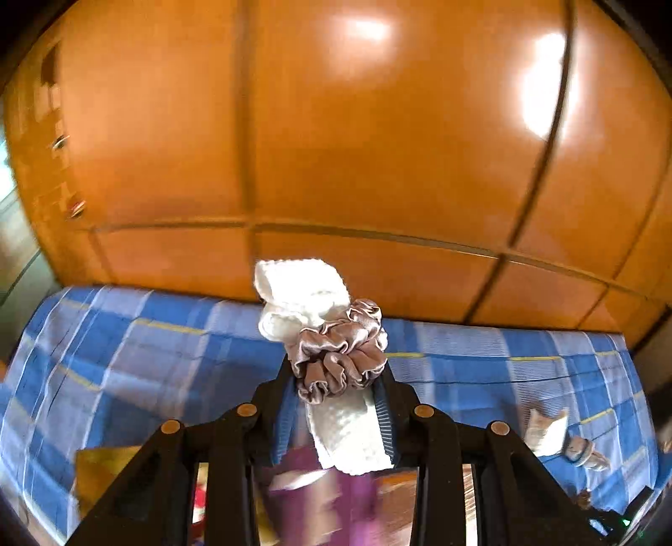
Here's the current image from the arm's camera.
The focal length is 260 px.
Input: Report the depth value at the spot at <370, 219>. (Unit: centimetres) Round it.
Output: 32 cm
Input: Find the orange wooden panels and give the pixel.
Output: <336, 147>
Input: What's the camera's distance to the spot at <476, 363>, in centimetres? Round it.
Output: 37 cm
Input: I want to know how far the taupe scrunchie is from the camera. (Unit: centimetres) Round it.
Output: 10 cm
